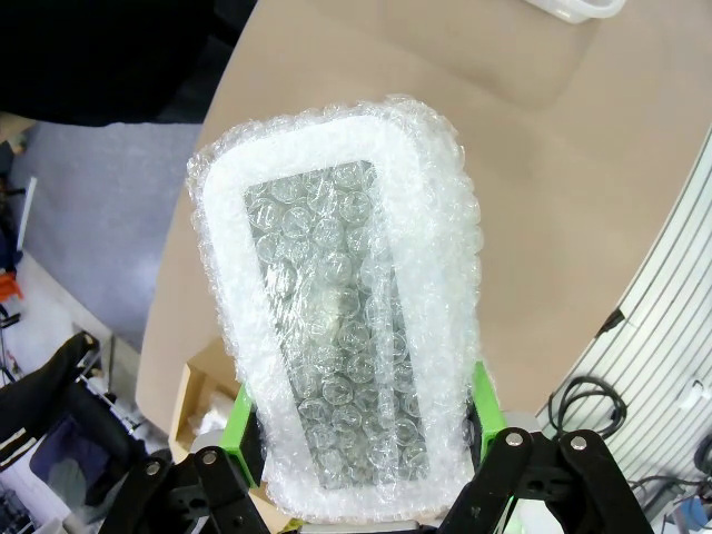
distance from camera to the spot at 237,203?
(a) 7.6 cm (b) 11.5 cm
b

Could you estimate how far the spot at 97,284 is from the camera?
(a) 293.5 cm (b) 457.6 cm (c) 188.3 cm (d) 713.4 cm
c

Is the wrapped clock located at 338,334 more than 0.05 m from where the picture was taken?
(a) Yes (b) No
a

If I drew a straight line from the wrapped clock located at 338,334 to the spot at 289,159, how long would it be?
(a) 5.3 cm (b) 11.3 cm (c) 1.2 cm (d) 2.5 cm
a

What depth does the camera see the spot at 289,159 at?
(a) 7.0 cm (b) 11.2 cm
b

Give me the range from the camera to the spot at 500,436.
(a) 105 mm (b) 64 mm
a

